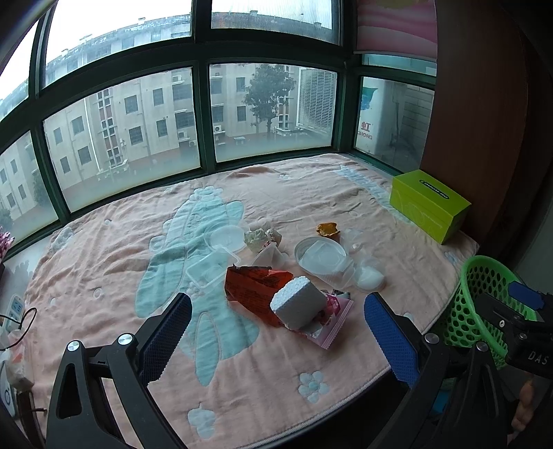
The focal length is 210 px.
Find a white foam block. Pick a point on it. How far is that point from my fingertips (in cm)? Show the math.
Where the fingertips would meet: pixel (275, 290), depth ~ 13.1 cm
White foam block: pixel (298, 301), depth ~ 24.1 cm
Forward = object depth - fingertip depth = 24.1 - 13.1 = 11.0 cm
Right of the fingertips ~ 2.6 cm
Down from the fingertips ~ 4.3 cm
Distance = sqrt(forward**2 + right**2 + down**2) = sqrt(11.0**2 + 2.6**2 + 4.3**2) = 12.1 cm
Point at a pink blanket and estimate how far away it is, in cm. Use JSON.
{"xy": [104, 263], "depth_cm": 36.4}
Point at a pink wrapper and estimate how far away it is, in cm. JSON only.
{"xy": [334, 319], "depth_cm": 26.1}
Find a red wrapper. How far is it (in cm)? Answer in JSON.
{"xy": [252, 288], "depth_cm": 27.7}
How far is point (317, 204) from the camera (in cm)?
54.1
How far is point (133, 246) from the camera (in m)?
0.411
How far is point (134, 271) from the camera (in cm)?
35.5
